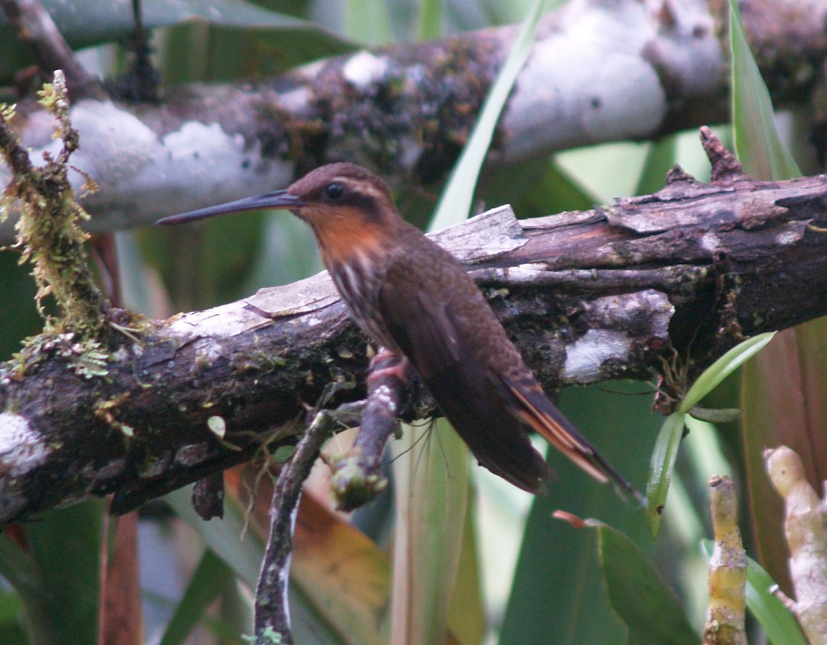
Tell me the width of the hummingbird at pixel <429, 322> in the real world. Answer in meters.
0.026
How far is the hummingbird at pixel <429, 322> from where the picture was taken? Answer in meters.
0.303
